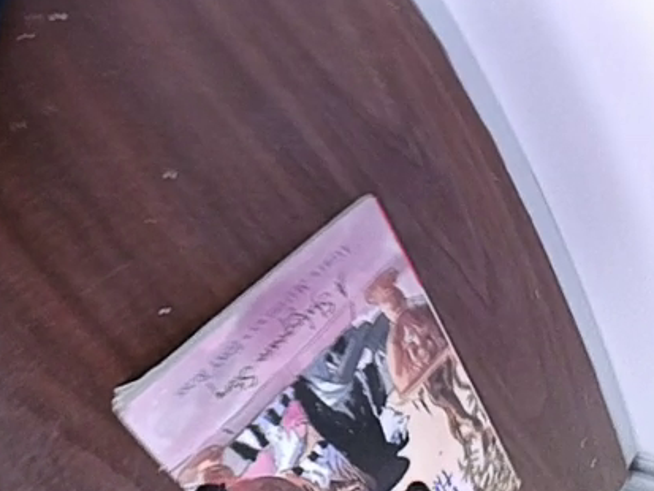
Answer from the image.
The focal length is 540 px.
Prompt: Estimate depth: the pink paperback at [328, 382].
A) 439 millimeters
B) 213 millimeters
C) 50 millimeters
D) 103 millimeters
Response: B) 213 millimeters

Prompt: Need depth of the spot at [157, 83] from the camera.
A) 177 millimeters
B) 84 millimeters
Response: A) 177 millimeters

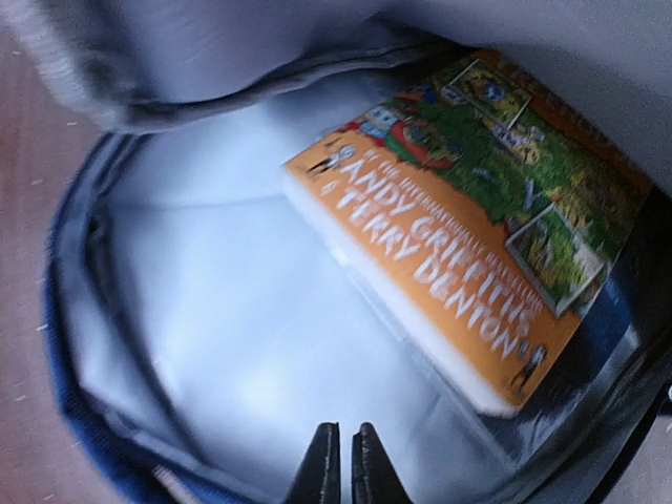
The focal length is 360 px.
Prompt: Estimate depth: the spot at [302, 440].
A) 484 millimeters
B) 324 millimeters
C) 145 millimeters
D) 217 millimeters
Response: C) 145 millimeters

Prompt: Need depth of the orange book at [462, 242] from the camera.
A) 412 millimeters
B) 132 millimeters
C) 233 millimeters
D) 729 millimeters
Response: B) 132 millimeters

